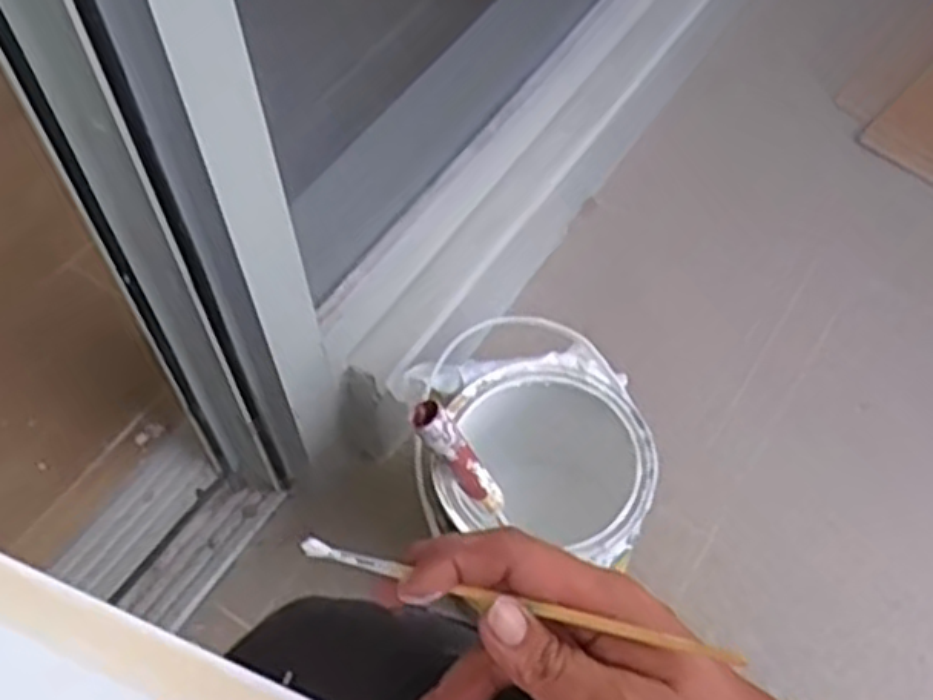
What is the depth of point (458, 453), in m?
0.677
